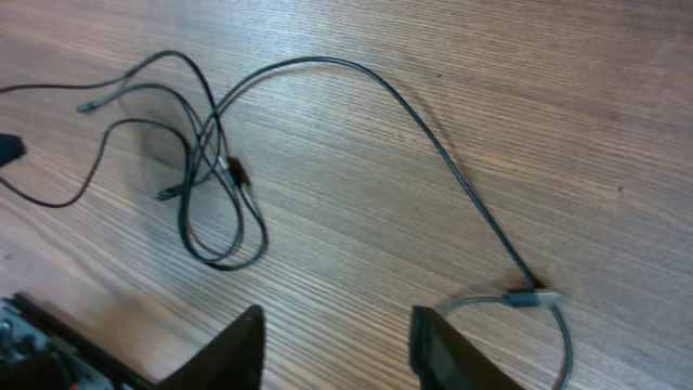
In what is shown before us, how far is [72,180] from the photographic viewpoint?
41.2 centimetres

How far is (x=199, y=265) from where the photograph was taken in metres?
0.354

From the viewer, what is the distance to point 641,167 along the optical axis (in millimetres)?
205

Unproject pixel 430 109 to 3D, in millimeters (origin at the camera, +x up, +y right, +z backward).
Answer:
(59, 61, -245)

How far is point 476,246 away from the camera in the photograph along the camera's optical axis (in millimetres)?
248

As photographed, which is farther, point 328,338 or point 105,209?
point 105,209

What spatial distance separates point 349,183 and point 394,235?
54 millimetres

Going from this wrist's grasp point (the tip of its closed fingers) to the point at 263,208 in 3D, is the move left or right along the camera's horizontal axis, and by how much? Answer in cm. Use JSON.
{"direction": "left", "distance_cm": 7.0}

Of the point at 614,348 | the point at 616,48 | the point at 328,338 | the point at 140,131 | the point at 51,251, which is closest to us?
the point at 616,48

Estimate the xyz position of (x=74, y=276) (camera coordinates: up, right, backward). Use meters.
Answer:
(-0.105, -0.342, -0.443)

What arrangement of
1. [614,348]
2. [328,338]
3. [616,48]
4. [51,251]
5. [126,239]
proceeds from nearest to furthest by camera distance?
[616,48] < [614,348] < [328,338] < [126,239] < [51,251]

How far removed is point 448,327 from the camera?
78 mm

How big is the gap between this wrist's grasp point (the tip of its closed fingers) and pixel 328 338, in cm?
23.3

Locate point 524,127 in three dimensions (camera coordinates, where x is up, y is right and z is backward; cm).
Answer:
(4.3, 11.7, -22.5)

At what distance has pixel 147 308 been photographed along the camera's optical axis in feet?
1.301

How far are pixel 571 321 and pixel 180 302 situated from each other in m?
0.358

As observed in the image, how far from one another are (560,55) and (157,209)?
37.3 centimetres

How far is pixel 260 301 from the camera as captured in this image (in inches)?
13.03

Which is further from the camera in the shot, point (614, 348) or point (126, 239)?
point (126, 239)

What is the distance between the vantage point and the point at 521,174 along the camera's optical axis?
230 millimetres

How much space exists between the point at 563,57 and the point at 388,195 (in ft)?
0.464

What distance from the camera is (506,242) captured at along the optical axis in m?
0.239

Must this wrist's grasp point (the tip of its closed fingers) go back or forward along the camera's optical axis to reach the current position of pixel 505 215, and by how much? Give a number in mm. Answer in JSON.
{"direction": "forward", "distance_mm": 143}

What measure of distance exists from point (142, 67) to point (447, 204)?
0.315 metres

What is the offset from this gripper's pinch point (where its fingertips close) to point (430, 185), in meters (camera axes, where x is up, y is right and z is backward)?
(0.041, 0.063, -0.159)

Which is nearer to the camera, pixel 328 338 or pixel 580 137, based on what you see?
pixel 580 137

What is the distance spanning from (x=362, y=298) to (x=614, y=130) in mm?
208
